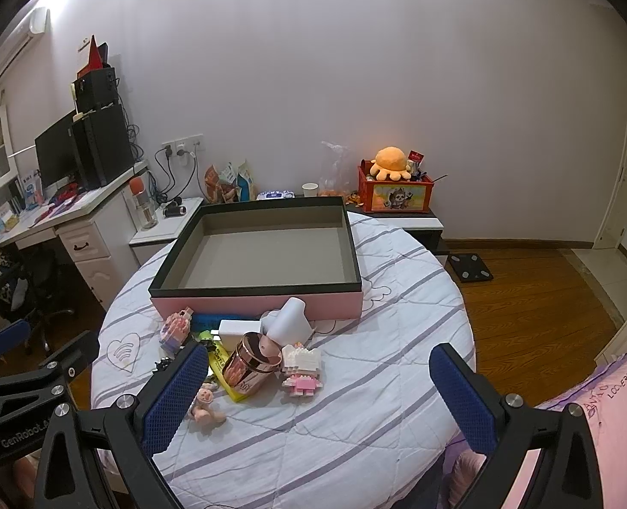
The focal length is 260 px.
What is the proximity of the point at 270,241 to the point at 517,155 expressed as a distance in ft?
5.34

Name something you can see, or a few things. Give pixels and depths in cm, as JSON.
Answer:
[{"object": "shiny copper cup", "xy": [251, 364], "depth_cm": 22.7}]

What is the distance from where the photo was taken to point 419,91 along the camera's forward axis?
3.418ft

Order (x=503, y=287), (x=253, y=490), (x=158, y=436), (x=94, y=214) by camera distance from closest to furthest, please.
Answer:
(x=158, y=436), (x=253, y=490), (x=94, y=214), (x=503, y=287)

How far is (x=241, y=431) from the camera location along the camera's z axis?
21.2 cm

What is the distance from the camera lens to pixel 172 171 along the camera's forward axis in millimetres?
1240

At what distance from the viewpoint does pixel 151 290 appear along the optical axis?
12.01 inches

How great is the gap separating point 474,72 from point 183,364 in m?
1.59

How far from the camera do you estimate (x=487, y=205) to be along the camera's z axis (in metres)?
1.41

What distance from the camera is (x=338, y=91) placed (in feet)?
3.49

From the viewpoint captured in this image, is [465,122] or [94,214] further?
[465,122]

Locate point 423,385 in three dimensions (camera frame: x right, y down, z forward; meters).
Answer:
(0.119, 0.140, 0.242)

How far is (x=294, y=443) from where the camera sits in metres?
0.20

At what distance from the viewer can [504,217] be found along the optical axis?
1.45 m

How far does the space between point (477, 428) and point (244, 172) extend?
1.30 meters

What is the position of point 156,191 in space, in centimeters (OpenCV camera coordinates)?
(-89.0, -37.0, 128.6)

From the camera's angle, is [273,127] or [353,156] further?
[353,156]

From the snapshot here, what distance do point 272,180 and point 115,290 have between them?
990mm
